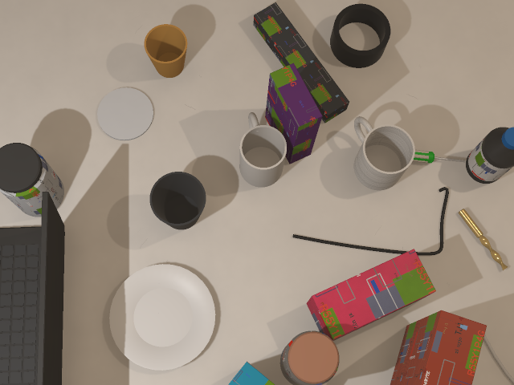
What is the true 3D distance from the box @ x=292, y=111 to point x=58, y=196, in mm? Reply in plain English.
=> About 388 mm, straight-line.
How far off is point x=507, y=204 from the plate @ x=162, y=317, in mm? Reply in plain English.
=> Somewhere around 574 mm.
Point x=507, y=204 is how far from the camera, in mm? Reply in plain English.
=> That's 1217 mm.
Under 570 mm from the camera, the plate @ x=162, y=317? Return a boolean.
=> false
How much distance lies between the jar @ x=27, y=178 and point x=216, y=100, point to point, in mm? Reply in plain English.
=> About 345 mm apart.
How far back from the lens is the box @ x=292, y=111, in mm? Reply in plain English.
=> 1063 mm or so.
distance point x=259, y=133 and point x=136, y=353
Give it in mm. Reply in plain English.
=> Roughly 378 mm in a straight line.
